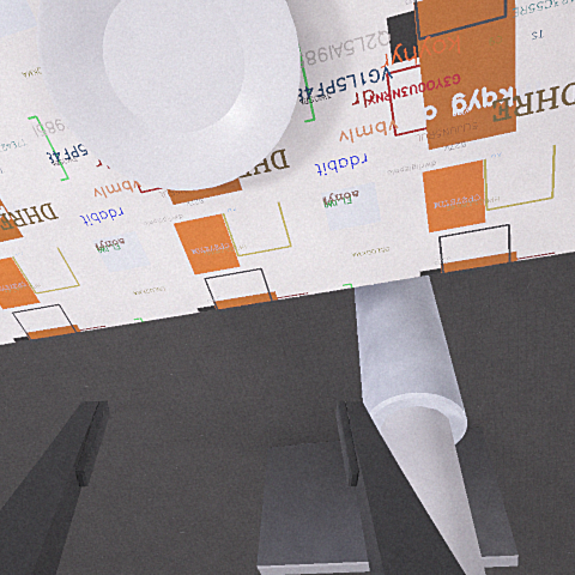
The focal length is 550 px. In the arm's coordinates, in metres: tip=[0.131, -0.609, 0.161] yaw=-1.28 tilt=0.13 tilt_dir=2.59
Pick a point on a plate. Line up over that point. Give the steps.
Plate: pixel (171, 83)
Where the gripper would land: (286, 72)
Offset right in the image ≈ -0.073 m
Offset up in the image ≈ -0.013 m
Image right, in the arm's axes = (cos(yaw), sin(yaw)) = (cos(-1.28), sin(-1.28)) = (0.287, -0.958)
Image up, in the arm's axes = (-sin(yaw), cos(yaw)) = (0.958, 0.287)
Move = offset right * image right + offset up * image up = -0.073 * (0.287, -0.958) + (-0.013) * (0.958, 0.287) = (-0.033, 0.066) m
Goal = tip + move = (0.131, -0.609) + (-0.033, 0.066) = (0.098, -0.543) m
Length of the move = sqrt((-0.033)^2 + 0.066^2) = 0.074 m
Already lined up (within 0.02 m)? 0.074 >= 0.02, so no
